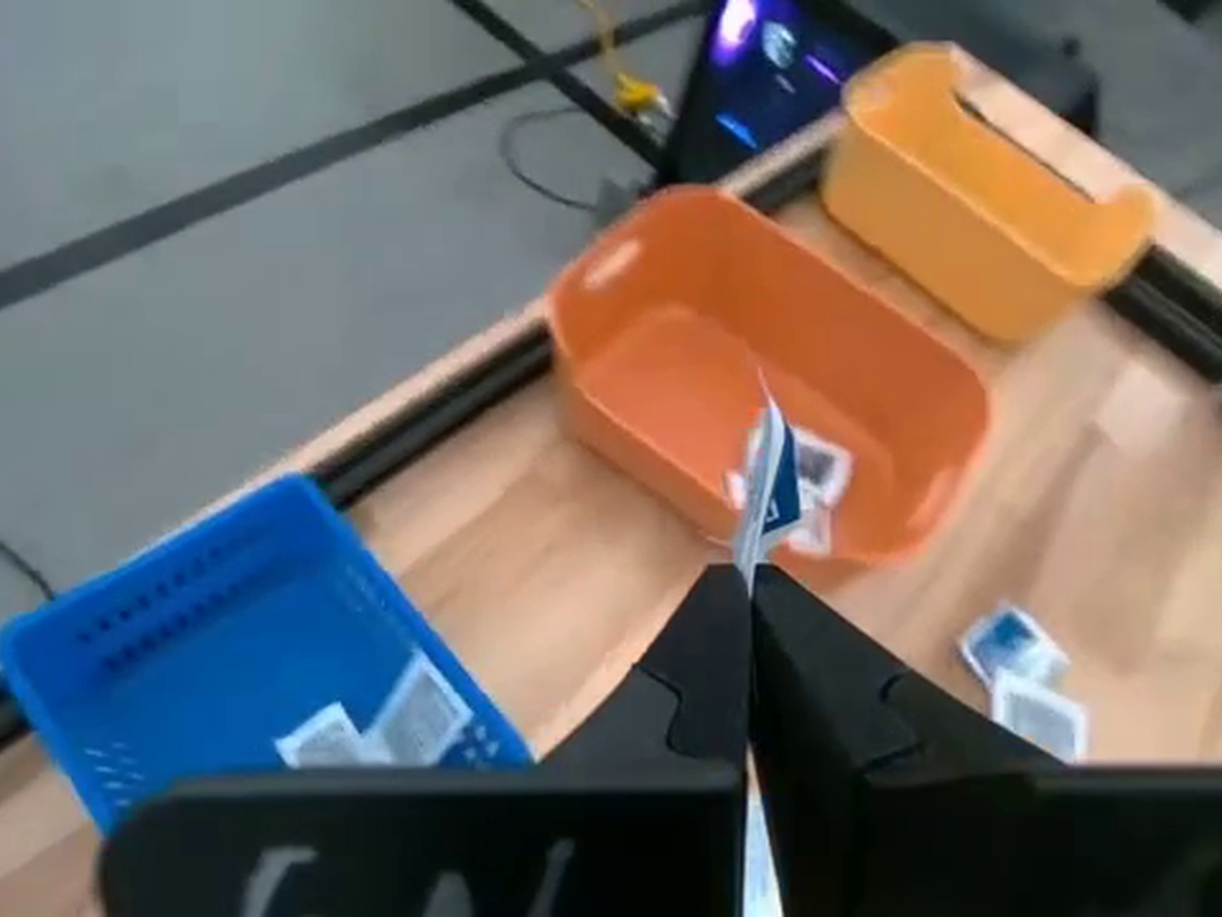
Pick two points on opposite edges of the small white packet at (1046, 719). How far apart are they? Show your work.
True span ≈ 5.5 cm
Endpoints: (990, 691), (1086, 739)
Apparent span = √((1086 - 990)² + (739 - 691)²) = 107 px
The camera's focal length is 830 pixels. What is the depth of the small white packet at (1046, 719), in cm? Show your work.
Distance = focal length × true span / apparent span = 830 × 5.5 / 107 = 42.7 cm
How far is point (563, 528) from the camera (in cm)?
40.1
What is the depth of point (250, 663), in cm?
33.1
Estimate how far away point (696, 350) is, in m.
0.474
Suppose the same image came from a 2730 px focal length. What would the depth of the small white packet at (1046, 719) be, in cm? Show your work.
Distance = focal length × true span / apparent span = 2730 × 5.5 / 107 = 140.3 cm
